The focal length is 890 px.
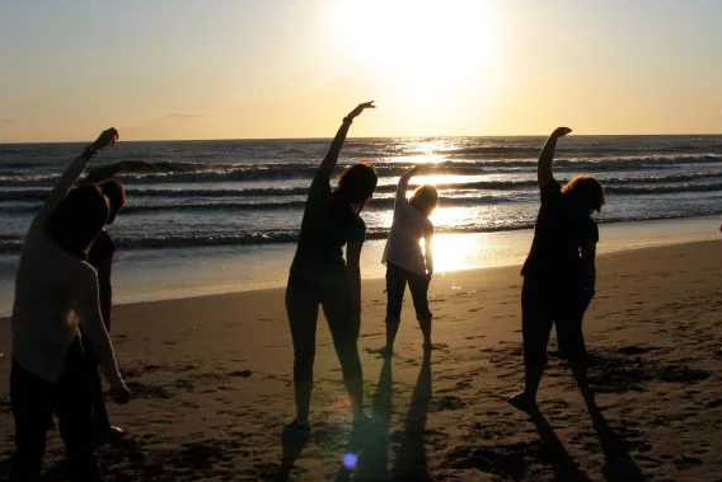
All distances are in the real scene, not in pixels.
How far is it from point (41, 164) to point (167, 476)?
52.1 m

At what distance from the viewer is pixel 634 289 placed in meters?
10.6

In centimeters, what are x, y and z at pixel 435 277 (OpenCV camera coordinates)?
(104, 52, 1239)

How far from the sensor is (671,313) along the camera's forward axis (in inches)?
347

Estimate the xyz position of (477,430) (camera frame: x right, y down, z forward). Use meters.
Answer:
(0.70, 1.14, 5.30)

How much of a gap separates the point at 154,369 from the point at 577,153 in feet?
203

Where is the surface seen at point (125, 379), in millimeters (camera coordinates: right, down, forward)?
(-1817, 1069, 6869)

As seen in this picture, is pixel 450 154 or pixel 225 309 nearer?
pixel 225 309

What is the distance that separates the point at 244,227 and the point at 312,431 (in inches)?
634

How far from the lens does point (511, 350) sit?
7.46m

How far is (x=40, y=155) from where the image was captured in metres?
66.5

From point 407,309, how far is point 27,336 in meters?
6.23

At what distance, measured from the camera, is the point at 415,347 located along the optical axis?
772cm

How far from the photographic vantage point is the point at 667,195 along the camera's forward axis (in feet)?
97.1

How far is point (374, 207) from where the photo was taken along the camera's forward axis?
2622 centimetres

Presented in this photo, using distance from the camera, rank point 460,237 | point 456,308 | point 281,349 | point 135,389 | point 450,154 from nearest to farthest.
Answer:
point 135,389 < point 281,349 < point 456,308 < point 460,237 < point 450,154

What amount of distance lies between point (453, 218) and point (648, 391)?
1731 centimetres

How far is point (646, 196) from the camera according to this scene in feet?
96.0

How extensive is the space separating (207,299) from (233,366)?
12.6ft

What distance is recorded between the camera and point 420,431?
532cm

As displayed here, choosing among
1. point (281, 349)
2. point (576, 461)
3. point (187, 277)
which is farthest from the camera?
point (187, 277)

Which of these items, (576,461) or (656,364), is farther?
(656,364)

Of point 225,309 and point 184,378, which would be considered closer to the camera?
point 184,378
